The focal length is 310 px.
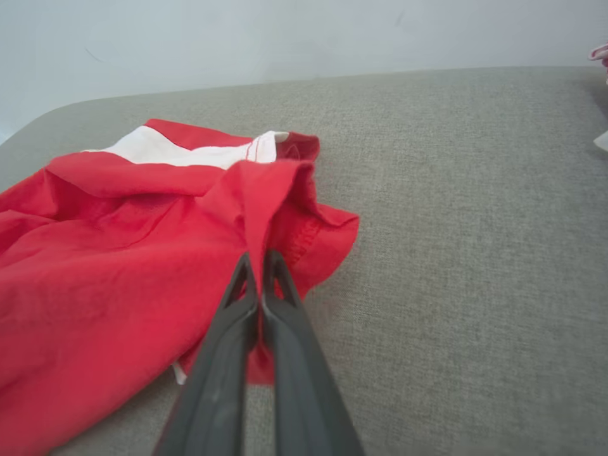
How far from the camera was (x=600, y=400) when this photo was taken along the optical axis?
0.12m

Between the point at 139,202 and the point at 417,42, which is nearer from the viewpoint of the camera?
the point at 139,202

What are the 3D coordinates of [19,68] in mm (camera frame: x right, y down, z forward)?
(-628, -355, 603)

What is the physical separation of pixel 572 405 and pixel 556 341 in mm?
24

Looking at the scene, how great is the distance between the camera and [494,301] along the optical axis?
0.477 ft

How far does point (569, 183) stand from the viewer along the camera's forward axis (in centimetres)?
17.9

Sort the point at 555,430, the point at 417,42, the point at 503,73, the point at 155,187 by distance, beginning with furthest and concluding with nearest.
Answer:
the point at 417,42 > the point at 503,73 > the point at 155,187 > the point at 555,430

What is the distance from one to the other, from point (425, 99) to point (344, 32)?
0.23 m

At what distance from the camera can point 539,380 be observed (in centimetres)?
12.7

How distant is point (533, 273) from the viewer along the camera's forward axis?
151 mm

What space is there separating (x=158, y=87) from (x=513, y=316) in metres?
0.62

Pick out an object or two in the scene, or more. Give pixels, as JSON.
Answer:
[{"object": "red garment", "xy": [75, 279]}]

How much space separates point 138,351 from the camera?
13.2 centimetres

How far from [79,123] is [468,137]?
371 mm

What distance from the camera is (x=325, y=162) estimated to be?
214mm

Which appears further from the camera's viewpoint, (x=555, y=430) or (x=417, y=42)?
(x=417, y=42)

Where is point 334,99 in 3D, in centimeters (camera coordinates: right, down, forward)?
(2.5, -11.0, 26.7)

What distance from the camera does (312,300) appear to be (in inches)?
6.11
